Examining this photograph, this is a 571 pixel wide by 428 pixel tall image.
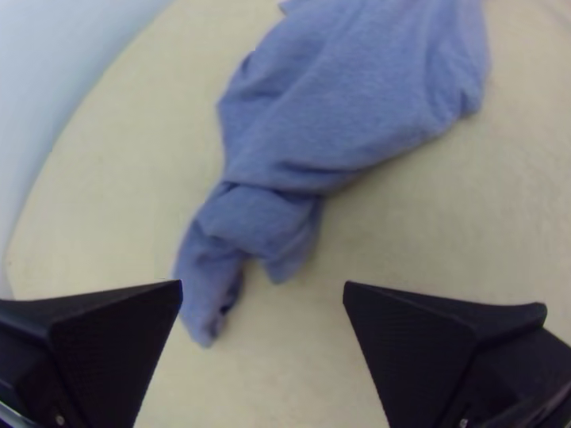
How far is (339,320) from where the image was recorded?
177 millimetres

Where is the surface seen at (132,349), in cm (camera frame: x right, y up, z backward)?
(-4.4, -4.0, -6.3)

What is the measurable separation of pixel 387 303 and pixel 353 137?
0.119 meters

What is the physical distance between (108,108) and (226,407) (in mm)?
362

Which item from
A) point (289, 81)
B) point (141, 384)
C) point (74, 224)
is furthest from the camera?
point (74, 224)

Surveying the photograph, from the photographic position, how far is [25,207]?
298 mm

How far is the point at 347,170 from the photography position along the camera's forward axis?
0.179 m

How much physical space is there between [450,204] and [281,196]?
125 millimetres

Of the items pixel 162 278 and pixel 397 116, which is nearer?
pixel 397 116

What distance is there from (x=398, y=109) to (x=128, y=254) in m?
0.255

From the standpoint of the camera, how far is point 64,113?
0.310m

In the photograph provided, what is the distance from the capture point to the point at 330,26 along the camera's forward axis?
18.7 cm

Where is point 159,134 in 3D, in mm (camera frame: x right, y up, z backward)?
(-124, 81, -245)

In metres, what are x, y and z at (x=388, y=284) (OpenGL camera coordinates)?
(0.071, -0.048, -0.175)

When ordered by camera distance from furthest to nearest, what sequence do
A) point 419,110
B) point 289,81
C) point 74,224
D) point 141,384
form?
point 74,224 → point 289,81 → point 419,110 → point 141,384

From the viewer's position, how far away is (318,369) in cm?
17.2

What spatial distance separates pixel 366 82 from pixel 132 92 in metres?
0.272

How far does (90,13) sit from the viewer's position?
0.794ft

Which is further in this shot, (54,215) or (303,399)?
(54,215)

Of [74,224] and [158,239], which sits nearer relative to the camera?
[158,239]

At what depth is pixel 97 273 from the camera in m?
0.230

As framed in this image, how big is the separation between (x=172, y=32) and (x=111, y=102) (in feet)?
0.411

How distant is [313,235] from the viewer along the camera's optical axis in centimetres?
19.0
